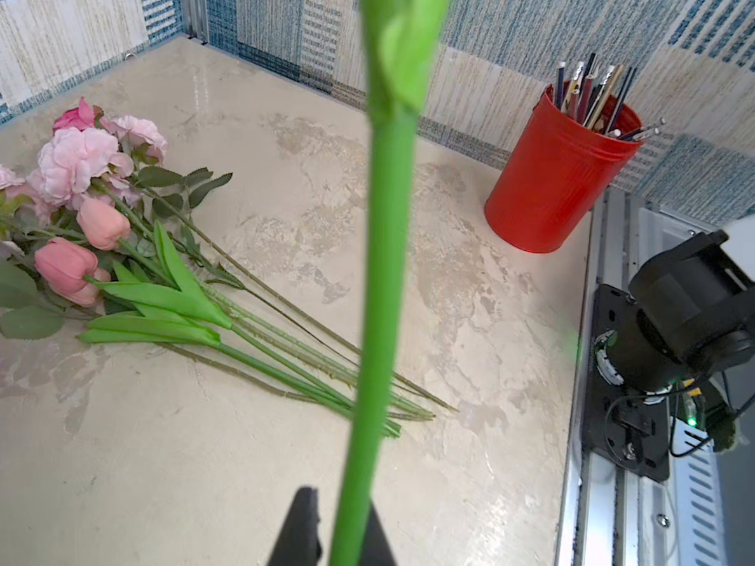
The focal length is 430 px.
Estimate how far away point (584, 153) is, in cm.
42.9
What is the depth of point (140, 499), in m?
0.31
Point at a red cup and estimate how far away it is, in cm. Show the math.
Position in the image: (566, 161)
Edges: (514, 245), (586, 128)
Span in the image = √((586 - 514)² + (245 - 128)²) = 137 px
Real span ≈ 14.9 cm
Distance = focal length · real span / span in the image = 430 · 14.9 / 137 = 46.8 cm
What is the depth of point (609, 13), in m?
0.51
